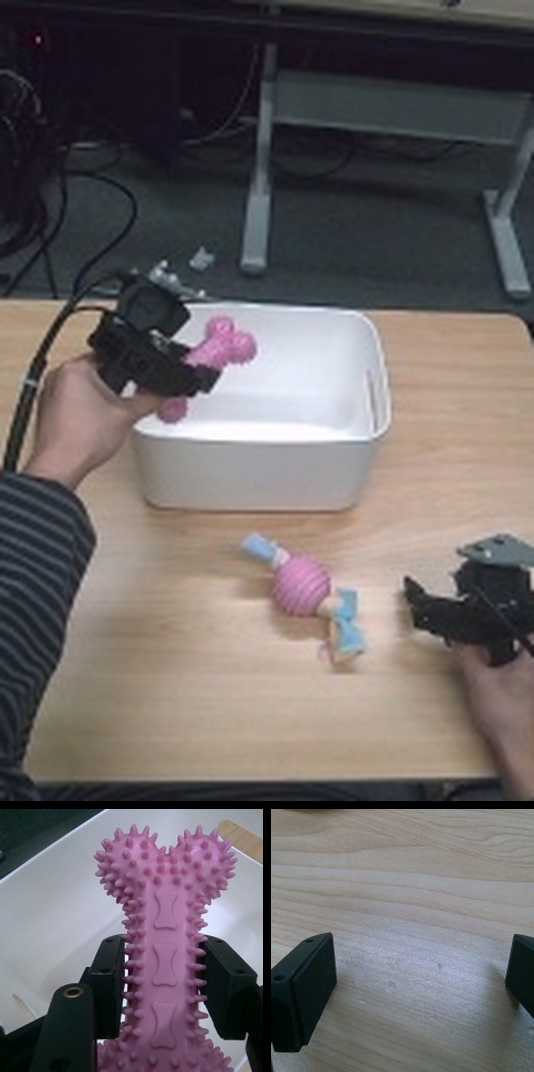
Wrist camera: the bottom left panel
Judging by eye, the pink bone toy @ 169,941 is 80 mm from the camera.
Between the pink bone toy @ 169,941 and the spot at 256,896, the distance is 233 mm.
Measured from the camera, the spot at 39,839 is 1321 mm away.
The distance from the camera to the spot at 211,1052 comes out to 73 mm.
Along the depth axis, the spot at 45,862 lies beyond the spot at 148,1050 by 107 mm.
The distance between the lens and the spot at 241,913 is 293 mm.
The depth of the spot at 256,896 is 266 mm.
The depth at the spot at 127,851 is 83 mm.
